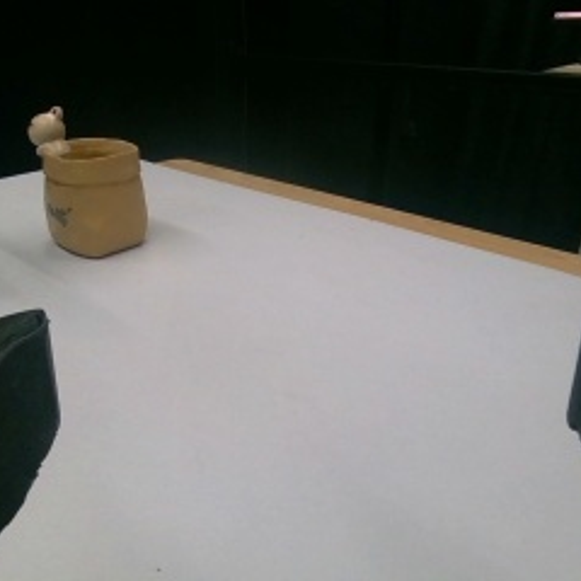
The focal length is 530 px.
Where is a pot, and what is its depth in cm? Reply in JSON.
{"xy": [95, 202], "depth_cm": 38.9}
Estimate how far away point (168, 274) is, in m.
0.384
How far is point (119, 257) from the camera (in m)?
0.408
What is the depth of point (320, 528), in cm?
19.3
